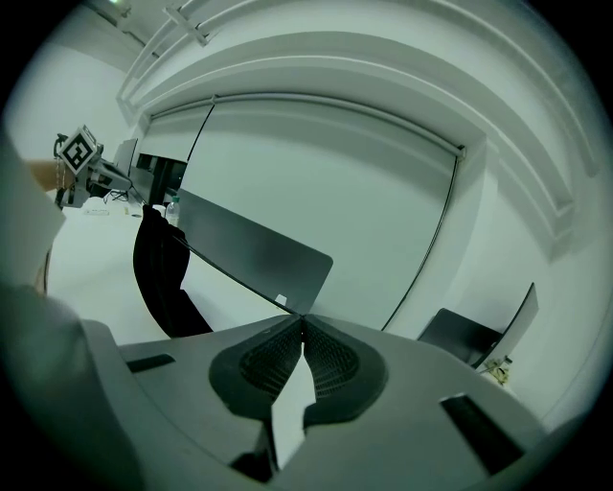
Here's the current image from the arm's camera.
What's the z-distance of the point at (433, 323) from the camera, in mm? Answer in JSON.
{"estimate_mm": 383}

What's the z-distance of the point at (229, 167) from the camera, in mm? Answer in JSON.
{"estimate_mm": 782}

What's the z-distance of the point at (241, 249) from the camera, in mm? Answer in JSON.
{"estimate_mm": 502}

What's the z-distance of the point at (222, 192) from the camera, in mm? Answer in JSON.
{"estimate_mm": 807}

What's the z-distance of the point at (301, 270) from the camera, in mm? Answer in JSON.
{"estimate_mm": 458}

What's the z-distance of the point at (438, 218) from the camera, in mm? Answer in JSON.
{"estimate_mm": 561}

